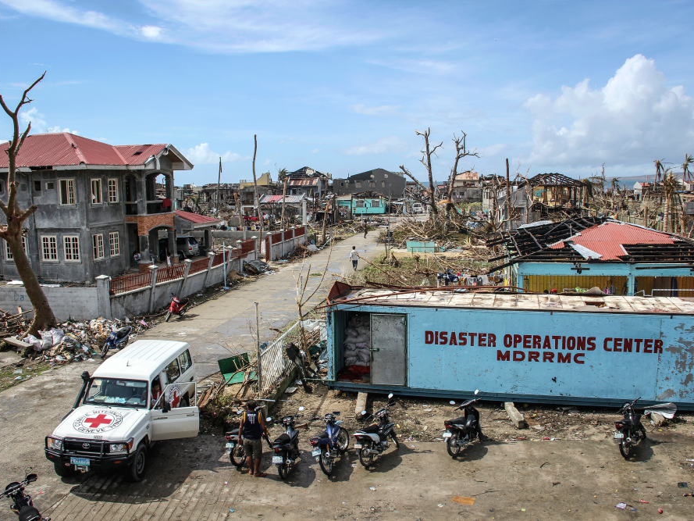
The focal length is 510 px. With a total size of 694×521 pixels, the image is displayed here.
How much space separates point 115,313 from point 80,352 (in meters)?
2.90

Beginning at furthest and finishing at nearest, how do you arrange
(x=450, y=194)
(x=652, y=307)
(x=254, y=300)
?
1. (x=450, y=194)
2. (x=254, y=300)
3. (x=652, y=307)

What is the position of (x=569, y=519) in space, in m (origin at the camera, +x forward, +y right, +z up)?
(6.91, 3.02, -3.51)

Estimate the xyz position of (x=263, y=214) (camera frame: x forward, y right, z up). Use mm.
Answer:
(57221, -9235, 5101)

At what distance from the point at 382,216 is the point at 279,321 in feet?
157

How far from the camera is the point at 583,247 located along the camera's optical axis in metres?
15.1

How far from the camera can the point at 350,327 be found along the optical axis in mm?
12080

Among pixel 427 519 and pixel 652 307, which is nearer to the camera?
pixel 427 519

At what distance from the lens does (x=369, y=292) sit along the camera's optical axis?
39.8 ft

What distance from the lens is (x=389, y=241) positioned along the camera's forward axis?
124ft

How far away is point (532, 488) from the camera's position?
7.69 metres

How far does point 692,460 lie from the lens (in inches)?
325

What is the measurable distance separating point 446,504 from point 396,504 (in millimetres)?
708

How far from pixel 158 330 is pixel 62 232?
8.02 meters

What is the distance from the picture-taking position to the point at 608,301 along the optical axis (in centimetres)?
1085

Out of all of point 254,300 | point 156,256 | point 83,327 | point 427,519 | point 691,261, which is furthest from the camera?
point 156,256

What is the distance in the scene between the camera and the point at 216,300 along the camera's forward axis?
73.5 feet

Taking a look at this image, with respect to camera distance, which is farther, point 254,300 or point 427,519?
point 254,300

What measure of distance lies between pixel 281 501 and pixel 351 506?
1058mm

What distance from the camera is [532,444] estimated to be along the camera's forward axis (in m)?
9.03

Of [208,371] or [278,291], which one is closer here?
[208,371]

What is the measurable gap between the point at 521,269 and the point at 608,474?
7287 millimetres

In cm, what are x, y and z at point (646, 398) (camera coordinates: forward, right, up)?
(993, 588, -271)
